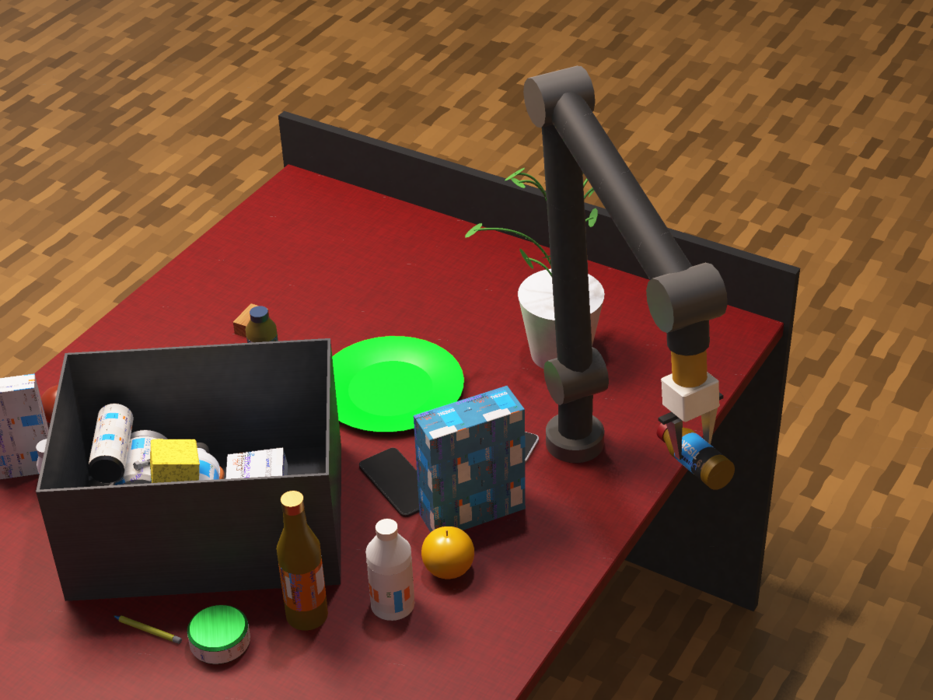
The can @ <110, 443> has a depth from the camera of 2.43 meters.
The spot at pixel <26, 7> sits 5.41 meters from the camera.
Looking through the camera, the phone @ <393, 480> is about 2.56 meters away.
